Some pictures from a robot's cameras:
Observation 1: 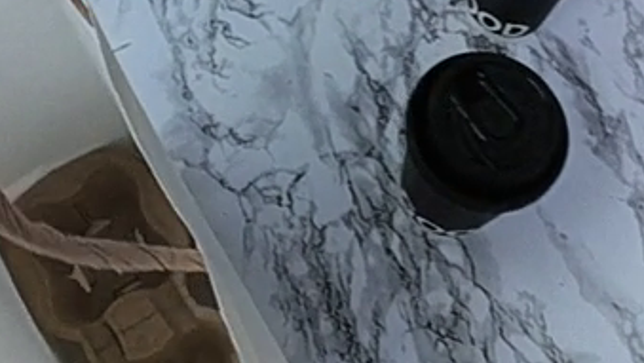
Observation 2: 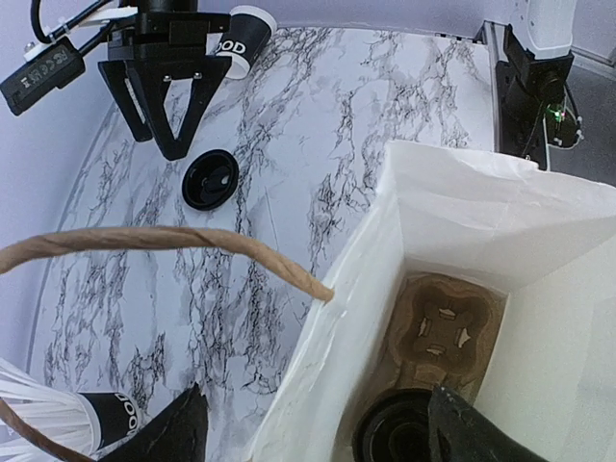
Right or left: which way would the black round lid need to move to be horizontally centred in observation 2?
Right.
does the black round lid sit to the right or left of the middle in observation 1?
Right.
